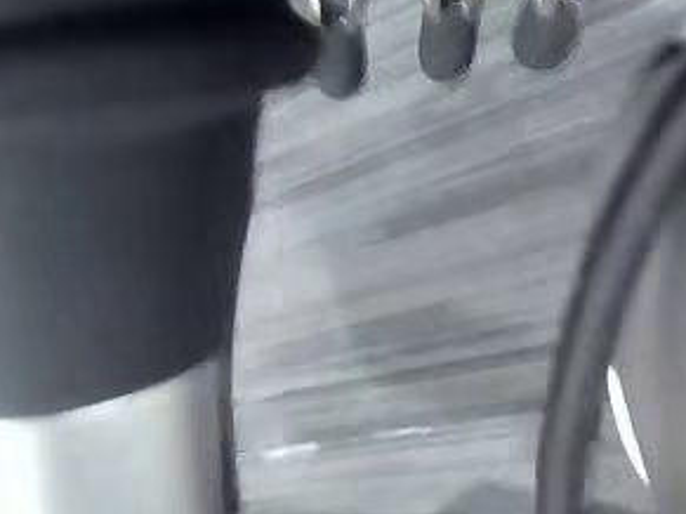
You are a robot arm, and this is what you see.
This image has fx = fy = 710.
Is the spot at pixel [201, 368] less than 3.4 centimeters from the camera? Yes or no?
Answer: No.
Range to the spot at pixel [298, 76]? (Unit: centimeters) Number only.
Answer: 7.3
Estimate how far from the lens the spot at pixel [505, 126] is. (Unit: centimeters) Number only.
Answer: 59.1
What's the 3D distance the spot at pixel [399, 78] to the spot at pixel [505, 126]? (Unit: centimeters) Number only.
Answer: 10.6
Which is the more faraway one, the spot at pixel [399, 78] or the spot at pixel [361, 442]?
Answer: spot at pixel [361, 442]
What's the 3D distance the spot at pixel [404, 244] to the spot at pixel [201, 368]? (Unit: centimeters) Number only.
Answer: 59.6
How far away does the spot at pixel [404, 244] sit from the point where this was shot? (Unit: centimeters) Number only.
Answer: 66.1
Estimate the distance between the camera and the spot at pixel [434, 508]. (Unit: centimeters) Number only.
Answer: 70.0
